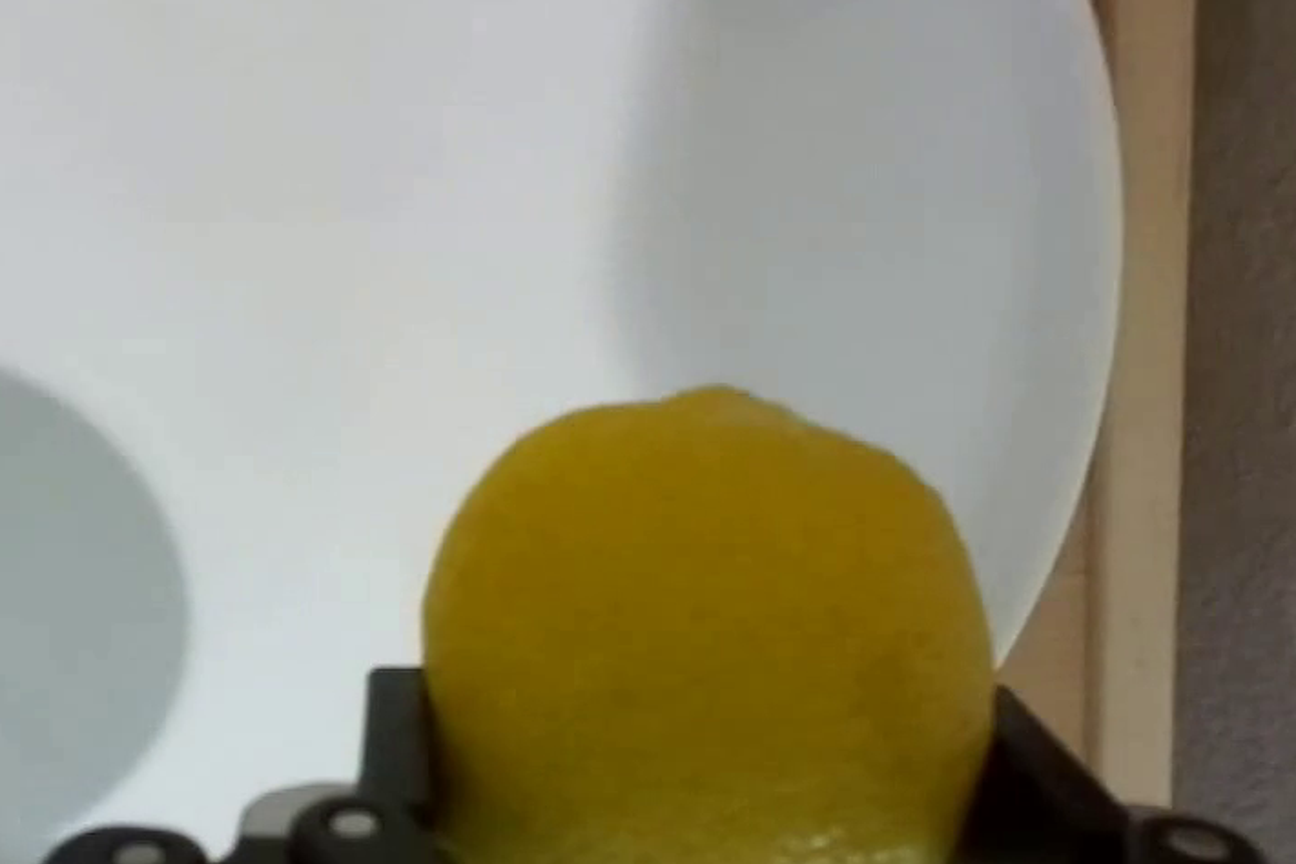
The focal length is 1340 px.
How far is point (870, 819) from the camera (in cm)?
14.3
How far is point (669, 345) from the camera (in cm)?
24.6
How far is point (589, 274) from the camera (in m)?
0.24
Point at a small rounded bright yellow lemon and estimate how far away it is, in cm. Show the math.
Position in the image: (713, 644)
Edge pixels: (436, 724), (991, 667)
Size in pixels = √((991 − 436)² + (724 − 667)²) = 558 px
Physical size ≈ 6.2 cm
Depth = focal length × physical size ÷ size in pixels = 1340 × 6.2 ÷ 558 = 14.9 cm
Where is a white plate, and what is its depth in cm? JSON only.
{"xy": [97, 246], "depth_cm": 22.3}
